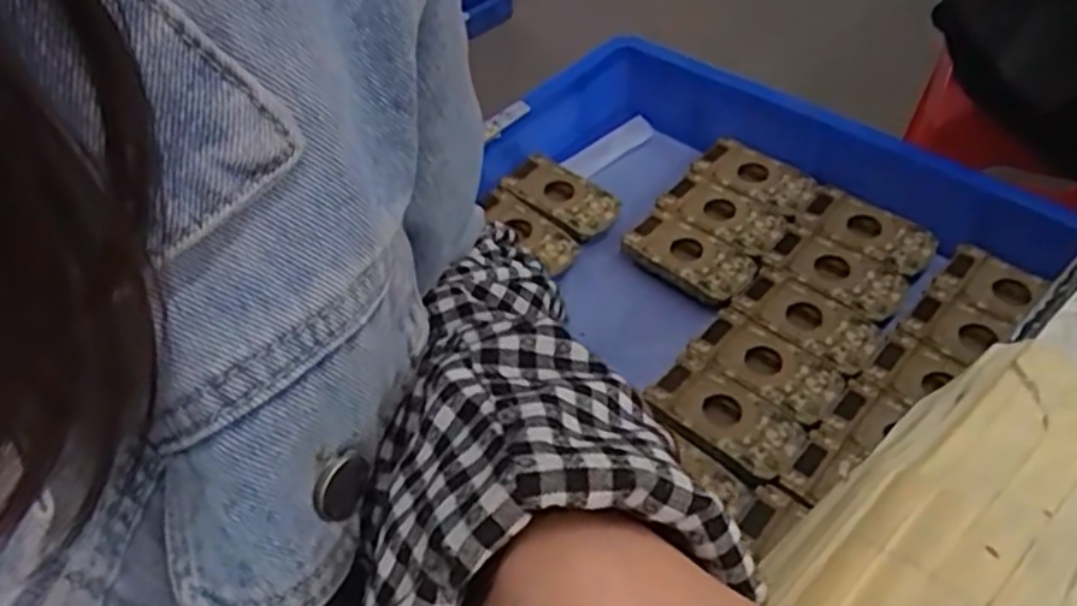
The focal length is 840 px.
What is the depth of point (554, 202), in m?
0.673
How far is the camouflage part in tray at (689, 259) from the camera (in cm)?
62.7
